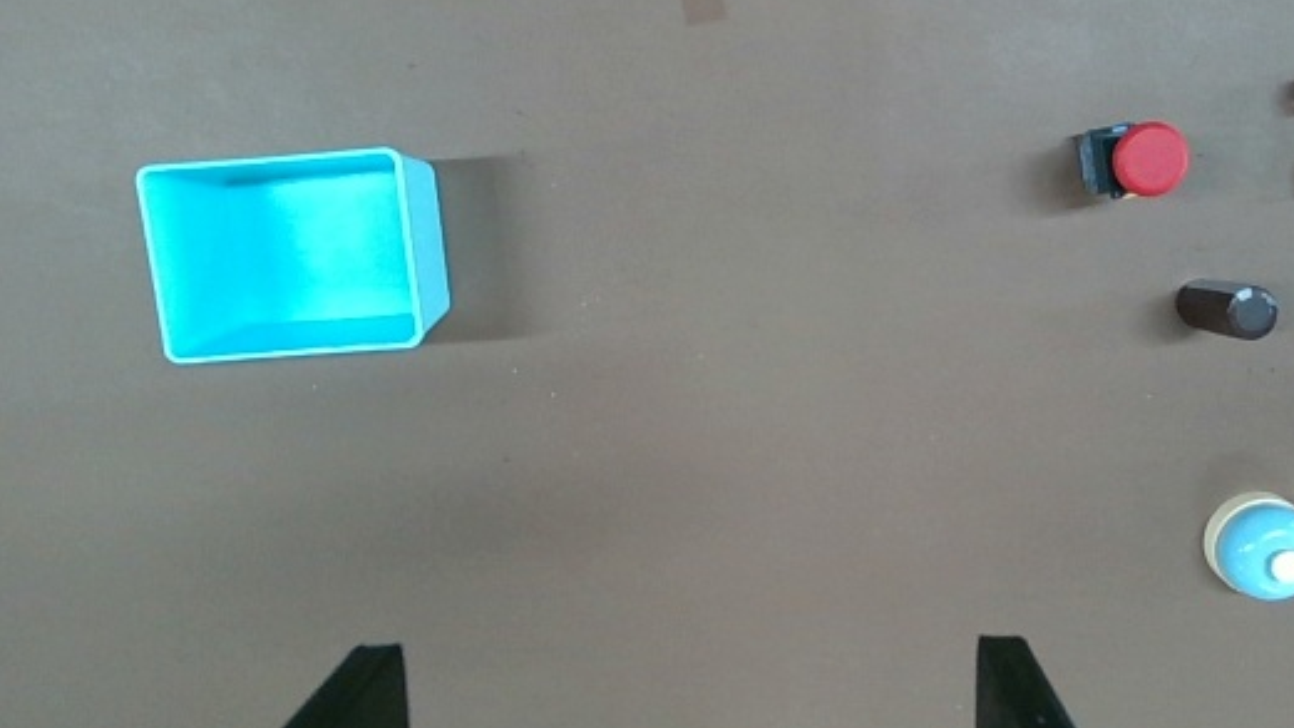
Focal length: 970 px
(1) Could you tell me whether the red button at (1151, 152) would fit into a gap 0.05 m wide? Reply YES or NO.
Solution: YES
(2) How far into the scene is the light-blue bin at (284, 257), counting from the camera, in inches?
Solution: About 23.1 in.
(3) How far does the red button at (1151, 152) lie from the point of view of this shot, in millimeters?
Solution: I'd estimate 498 mm.
